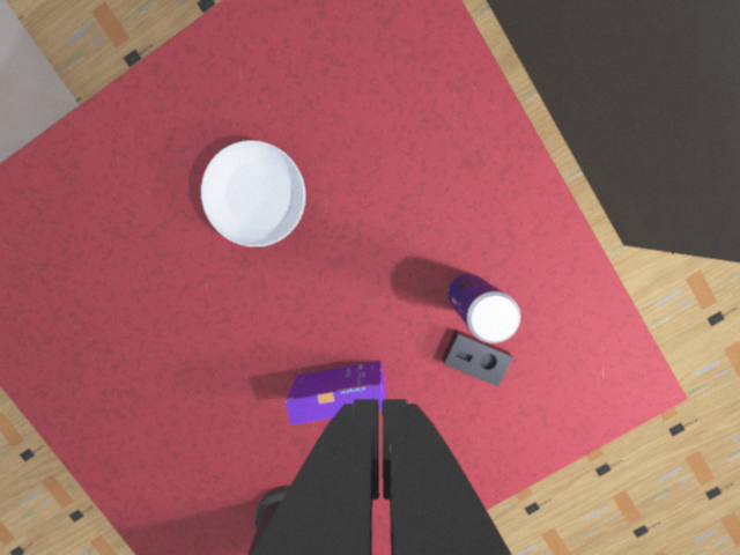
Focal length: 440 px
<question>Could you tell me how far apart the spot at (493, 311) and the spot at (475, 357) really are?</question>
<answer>140 millimetres</answer>
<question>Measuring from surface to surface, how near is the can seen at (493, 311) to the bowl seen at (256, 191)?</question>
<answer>206 millimetres</answer>
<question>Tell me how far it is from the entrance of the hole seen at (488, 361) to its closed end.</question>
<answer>13 millimetres</answer>
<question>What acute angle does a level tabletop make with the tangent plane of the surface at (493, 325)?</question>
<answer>0°</answer>
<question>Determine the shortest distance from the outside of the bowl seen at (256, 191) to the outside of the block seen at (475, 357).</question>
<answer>244 millimetres</answer>
